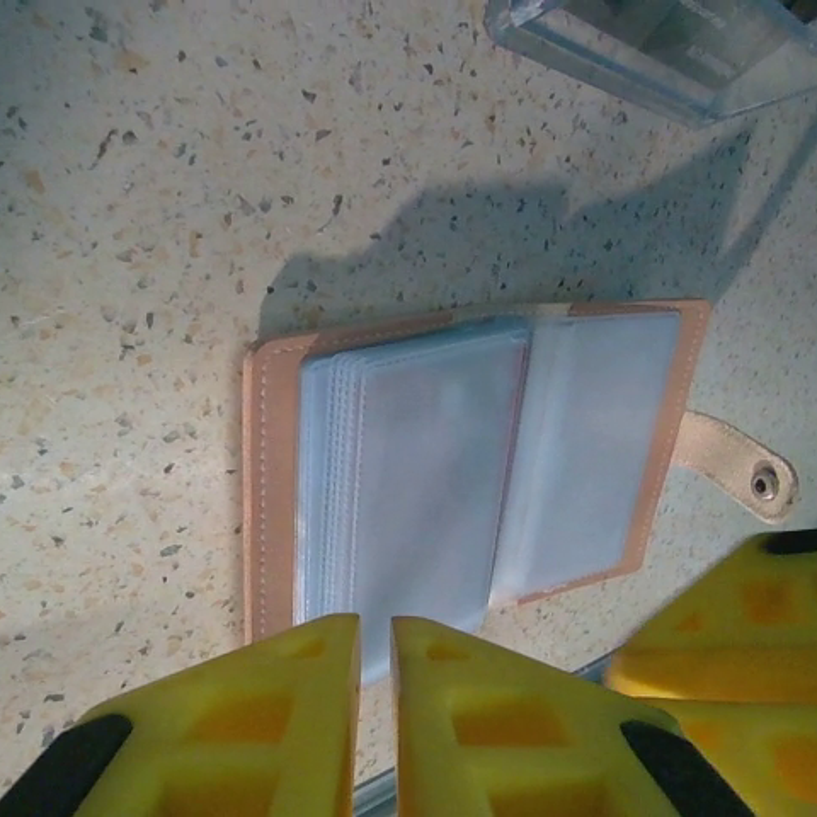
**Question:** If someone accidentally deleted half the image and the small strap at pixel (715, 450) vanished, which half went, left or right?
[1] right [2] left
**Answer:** [1]

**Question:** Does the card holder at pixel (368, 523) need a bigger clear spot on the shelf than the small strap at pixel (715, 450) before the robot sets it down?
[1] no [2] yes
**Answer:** [2]

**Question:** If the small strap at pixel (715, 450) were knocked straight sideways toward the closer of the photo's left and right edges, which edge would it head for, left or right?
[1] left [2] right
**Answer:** [2]

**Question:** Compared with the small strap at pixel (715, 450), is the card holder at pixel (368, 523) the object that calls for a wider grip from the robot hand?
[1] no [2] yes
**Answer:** [2]

